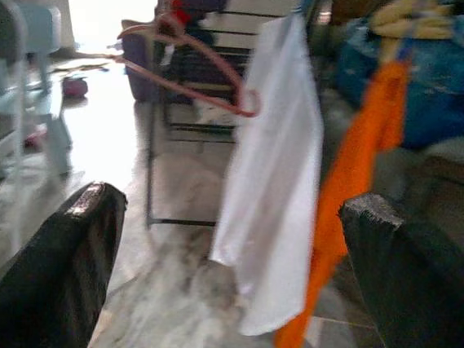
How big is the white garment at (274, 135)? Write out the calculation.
Real size ≈ 55.5 cm
Endpoints: (251, 334), (289, 16)
Apparent size = sqrt((289 - 251)^2 + (334 - 16)^2) = 320 px
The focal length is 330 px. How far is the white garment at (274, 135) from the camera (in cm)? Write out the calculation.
Distance = focal length * real size / apparent size = 330 * 55.5 / 320 = 57.2 cm
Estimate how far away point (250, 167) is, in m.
0.594
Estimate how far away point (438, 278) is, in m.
0.062
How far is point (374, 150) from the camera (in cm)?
45.6
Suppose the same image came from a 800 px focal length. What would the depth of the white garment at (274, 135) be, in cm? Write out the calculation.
Distance = focal length * real size / apparent size = 800 * 55.5 / 320 = 138.8 cm
